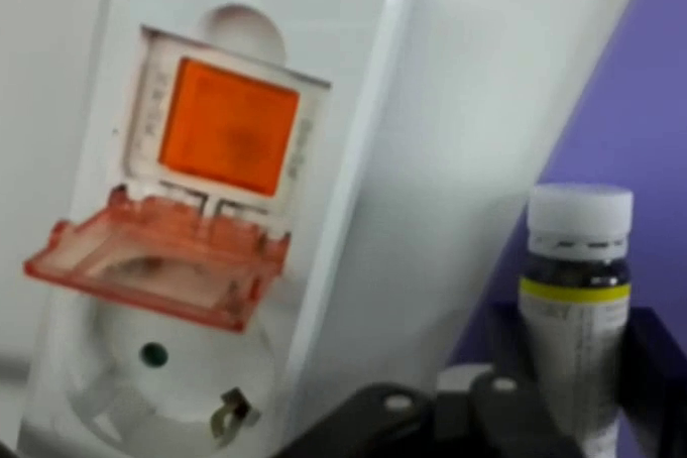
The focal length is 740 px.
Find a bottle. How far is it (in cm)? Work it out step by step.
Pixel: (573, 285)
Endpoints: (528, 336), (621, 343)
Span in pixels = √((621 − 528)² + (343 − 336)²) = 93 px
Actual span ≈ 1.9 cm
Depth = focal length × actual span / span in pixels = 740 × 1.9 / 93 = 15.1 cm
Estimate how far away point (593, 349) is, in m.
0.152
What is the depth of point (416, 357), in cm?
18.0
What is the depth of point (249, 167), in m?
0.133
